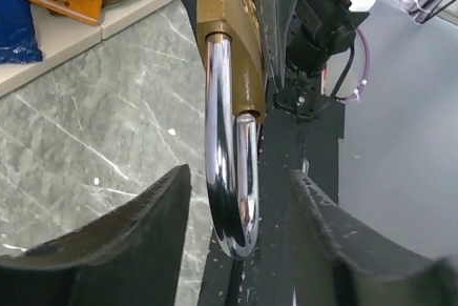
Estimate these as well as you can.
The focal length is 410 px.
Input: Find the shackle. Give the pixel, then the depth in cm.
Output: (232, 138), 11.9 centimeters
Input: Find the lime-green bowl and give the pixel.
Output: Not in the image.
